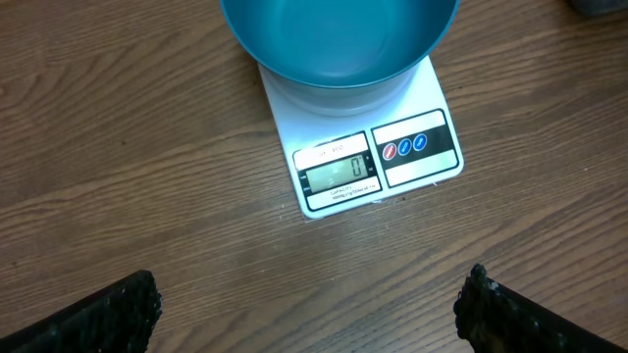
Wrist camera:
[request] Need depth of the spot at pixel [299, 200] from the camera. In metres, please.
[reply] 0.282 m.
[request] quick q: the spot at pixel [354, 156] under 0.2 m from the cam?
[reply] No.
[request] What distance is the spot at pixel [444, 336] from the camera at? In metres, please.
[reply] 0.280 m.
